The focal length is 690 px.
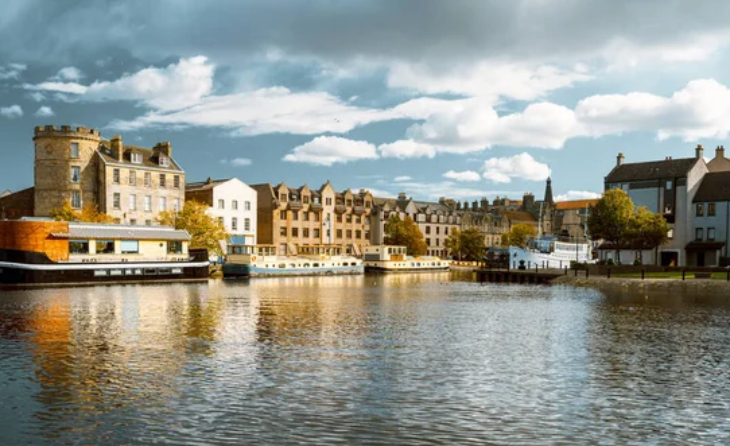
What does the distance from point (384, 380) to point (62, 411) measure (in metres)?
8.47

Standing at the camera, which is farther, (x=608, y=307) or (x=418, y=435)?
(x=608, y=307)

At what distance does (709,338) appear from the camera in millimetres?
29157

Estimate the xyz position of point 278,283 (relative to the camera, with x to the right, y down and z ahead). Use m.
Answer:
(-9.00, 6.29, 71.13)

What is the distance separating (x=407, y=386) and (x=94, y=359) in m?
10.6

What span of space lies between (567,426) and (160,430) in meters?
8.87

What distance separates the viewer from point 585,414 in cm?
1628

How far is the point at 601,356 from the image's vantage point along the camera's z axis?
24.5m

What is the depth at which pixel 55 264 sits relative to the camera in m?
60.2

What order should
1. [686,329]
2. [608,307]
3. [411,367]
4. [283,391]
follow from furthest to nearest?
[608,307]
[686,329]
[411,367]
[283,391]

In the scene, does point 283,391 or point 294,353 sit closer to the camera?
point 283,391

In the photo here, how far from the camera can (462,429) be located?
1497cm

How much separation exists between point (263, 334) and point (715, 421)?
1791cm

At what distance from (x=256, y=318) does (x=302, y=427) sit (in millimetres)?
20615

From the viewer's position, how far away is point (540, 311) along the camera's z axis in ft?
136

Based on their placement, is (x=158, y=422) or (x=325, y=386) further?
(x=325, y=386)

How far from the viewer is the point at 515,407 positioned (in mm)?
16806

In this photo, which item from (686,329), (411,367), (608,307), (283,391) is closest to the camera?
(283,391)

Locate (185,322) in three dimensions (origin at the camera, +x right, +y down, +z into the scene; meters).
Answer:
(-8.57, 4.75, 32.72)

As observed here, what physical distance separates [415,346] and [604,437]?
11936 mm

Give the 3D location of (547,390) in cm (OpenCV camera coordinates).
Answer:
(497, 455, 1875)

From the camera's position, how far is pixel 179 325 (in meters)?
31.6

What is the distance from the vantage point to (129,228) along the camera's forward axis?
6746cm
